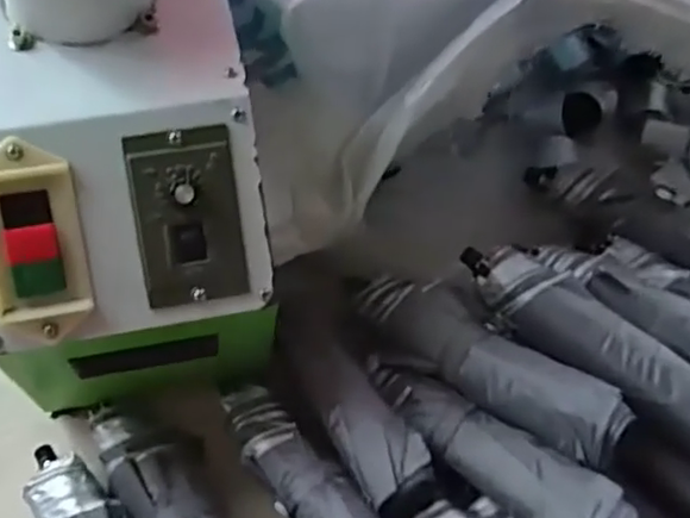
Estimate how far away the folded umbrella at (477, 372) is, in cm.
49.6
